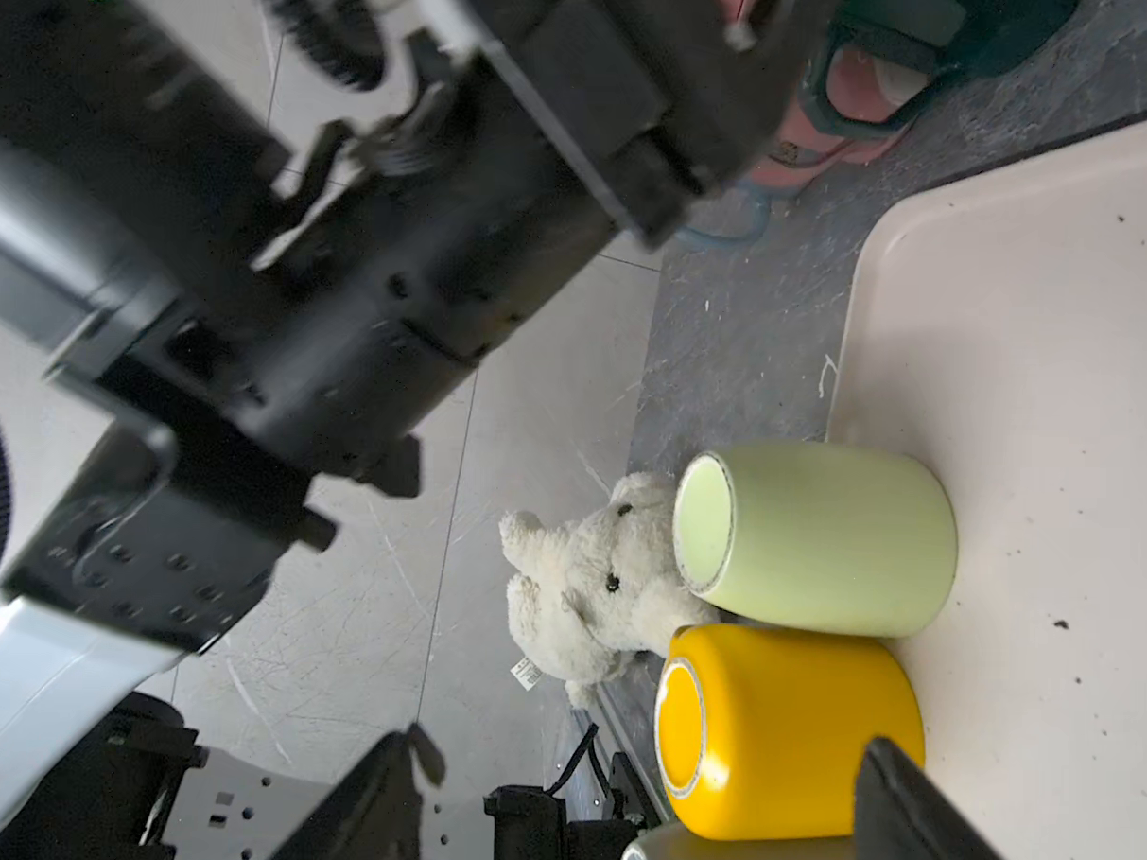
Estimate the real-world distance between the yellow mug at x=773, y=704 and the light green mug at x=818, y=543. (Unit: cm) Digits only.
6.4
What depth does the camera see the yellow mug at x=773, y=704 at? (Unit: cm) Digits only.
25.8
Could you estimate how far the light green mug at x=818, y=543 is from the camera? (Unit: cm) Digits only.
25.6
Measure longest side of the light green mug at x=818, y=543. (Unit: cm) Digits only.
12.1
